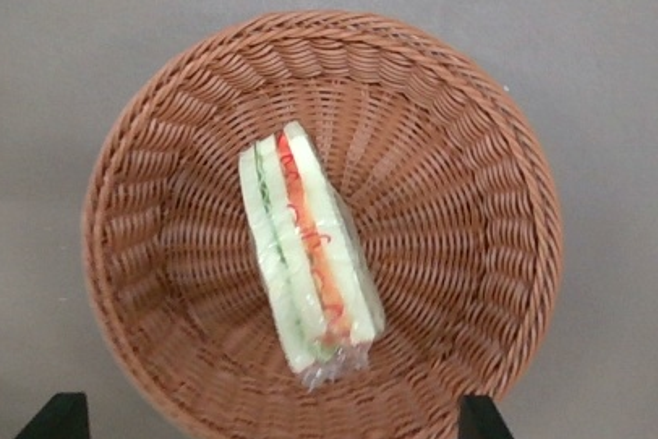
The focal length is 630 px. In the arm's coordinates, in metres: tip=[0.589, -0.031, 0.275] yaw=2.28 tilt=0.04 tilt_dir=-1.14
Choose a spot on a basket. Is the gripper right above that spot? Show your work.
Basket: at (435, 161)
Spot straight below the gripper: (313, 250)
Error right in the picture ≈ 0.075 m
Error up in the picture ≈ 0.040 m
Picture right, in the arm's axes = (cos(yaw), sin(yaw)) = (cos(2.28), sin(2.28)) = (-0.651, 0.759)
Picture up, in the arm's axes = (-sin(yaw), cos(yaw)) = (-0.759, -0.651)
Move = error right * picture right + error up * picture up = 0.075 * (-0.651, 0.759) + 0.040 * (-0.759, -0.651) = (-0.079, 0.031) m
New position = tip + move = (0.589, -0.031) + (-0.079, 0.031) = (0.510, 0.000) m
Distance to move = sqrt((-0.079)^2 + 0.031^2) = 0.085 m
Lined up (within 0.02 m)? 0.085 >= 0.02, so no
